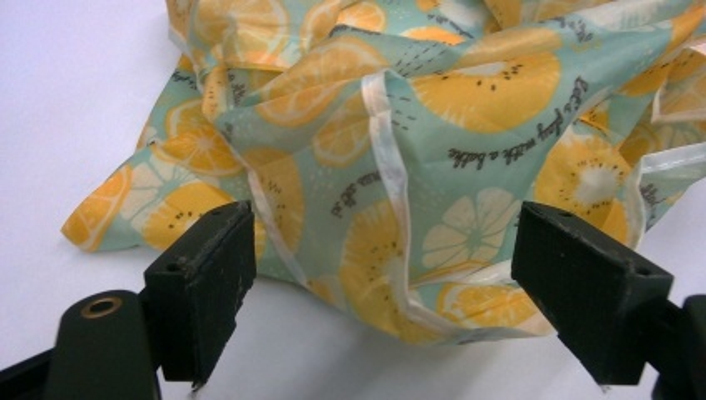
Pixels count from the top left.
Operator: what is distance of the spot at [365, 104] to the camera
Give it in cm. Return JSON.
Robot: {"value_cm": 10.7}
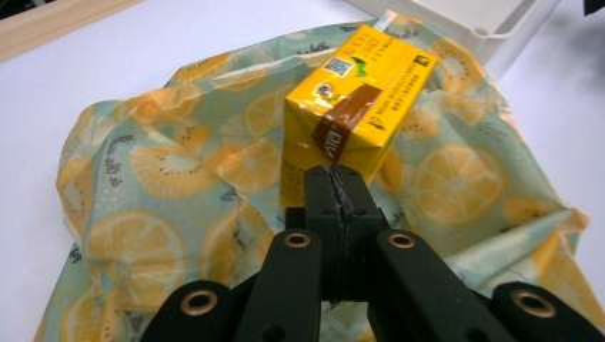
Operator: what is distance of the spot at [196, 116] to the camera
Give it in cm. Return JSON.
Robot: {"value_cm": 18.6}
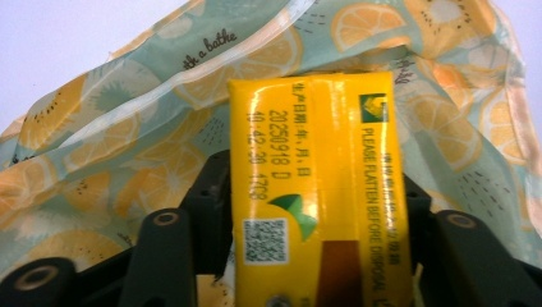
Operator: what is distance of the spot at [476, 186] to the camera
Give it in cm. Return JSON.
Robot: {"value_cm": 10.2}
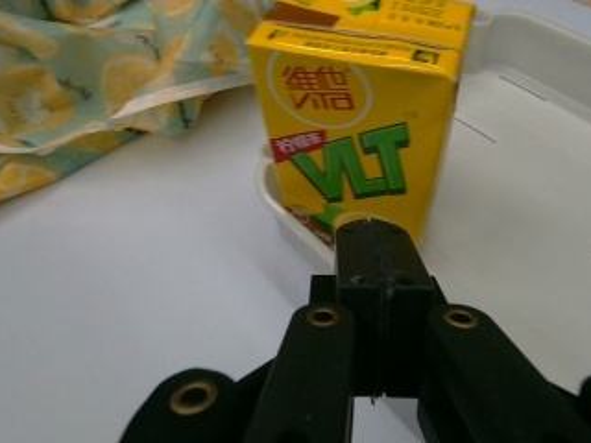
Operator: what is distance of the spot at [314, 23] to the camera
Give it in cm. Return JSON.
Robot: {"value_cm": 12.2}
